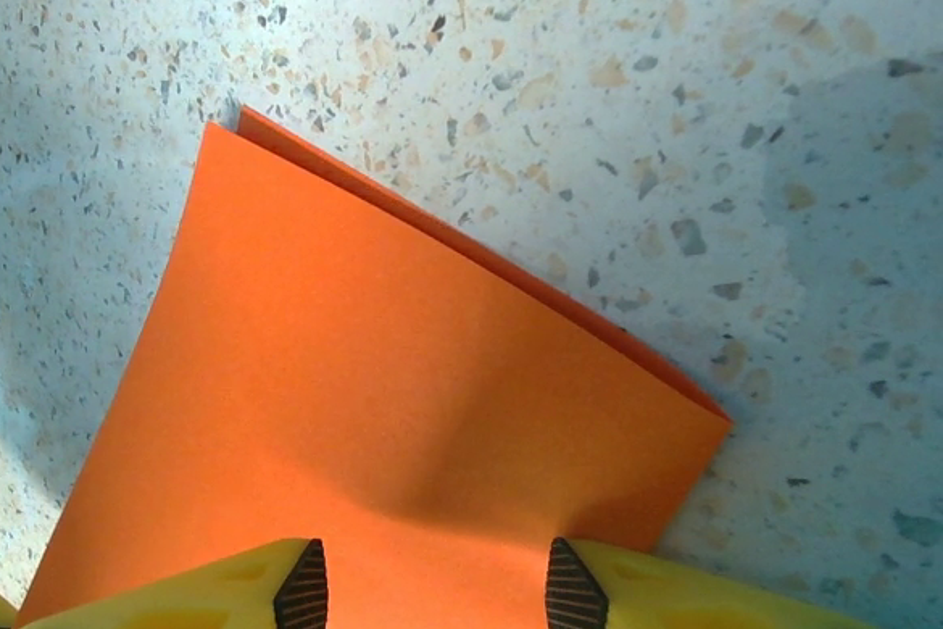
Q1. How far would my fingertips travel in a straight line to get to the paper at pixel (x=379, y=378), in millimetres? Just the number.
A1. 31

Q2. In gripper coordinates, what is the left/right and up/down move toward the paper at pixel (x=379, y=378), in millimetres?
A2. left 10; up 21

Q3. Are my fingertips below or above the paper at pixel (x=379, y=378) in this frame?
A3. below

